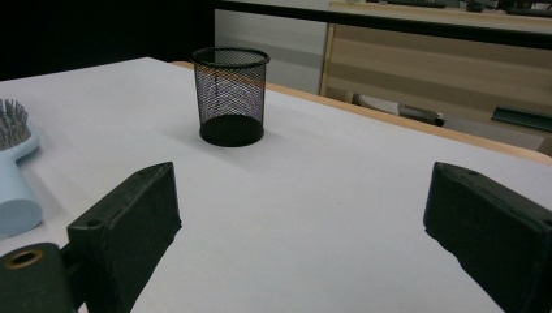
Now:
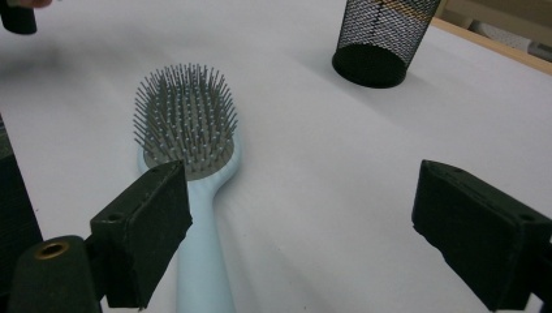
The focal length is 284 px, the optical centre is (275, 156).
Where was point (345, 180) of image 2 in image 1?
[198, 227]
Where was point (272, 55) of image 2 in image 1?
[143, 134]
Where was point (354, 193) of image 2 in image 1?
[205, 236]
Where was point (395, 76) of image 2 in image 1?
[254, 134]
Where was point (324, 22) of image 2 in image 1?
hidden
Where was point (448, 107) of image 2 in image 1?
[298, 152]
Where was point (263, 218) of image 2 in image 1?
hidden
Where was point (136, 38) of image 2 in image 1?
out of view
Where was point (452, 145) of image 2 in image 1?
[299, 180]
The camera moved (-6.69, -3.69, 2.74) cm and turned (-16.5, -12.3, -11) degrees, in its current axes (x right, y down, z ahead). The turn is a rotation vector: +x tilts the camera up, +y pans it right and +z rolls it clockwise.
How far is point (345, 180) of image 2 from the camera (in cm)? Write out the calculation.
Same point in image 1: (198, 227)
Lens distortion: small
Corrected for the turn = (198, 227) rotated by (16.5, 12.3, 11) degrees = (258, 134)
Disparity in x = 258 - 345 = -87 px
Pixels from centre = 258 - 275 = -17 px
Depth = (focal length · move right - pixels from centre · move ahead) / disparity = (284 · (-6.69) - (-17) · 2.74) / (-87) = (-1899.96 - (-46.58)) / (-87) = -1853.38 / (-87) = 21.3 cm
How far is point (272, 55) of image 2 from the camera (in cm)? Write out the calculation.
Same point in image 1: (143, 134)
Lens distortion: small
Corrected for the turn = (143, 134) rotated by (16.5, 12.3, 11) degrees = (219, 33)
Disparity in x = 219 - 272 = -53 px
Pixels from centre = 219 - 275 = -56 px
Depth = (focal length · move right - pixels from centre · move ahead) / disparity = (284 · (-6.69) - (-56) · 2.74) / (-53) = (-1899.96 - (-153.44)) / (-53) = -1746.52 / (-53) = 33.0 cm
